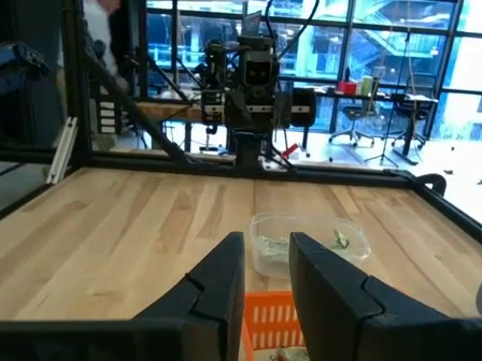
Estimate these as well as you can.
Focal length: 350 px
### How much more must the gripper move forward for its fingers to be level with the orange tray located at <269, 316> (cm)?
Approx. 14.7 cm.

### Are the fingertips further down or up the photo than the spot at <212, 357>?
Up.

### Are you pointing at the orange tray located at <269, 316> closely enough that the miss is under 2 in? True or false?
false

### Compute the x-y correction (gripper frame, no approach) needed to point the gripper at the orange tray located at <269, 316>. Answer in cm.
1.3 cm to the right, then 14.9 cm down.

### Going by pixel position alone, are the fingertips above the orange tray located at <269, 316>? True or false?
True.

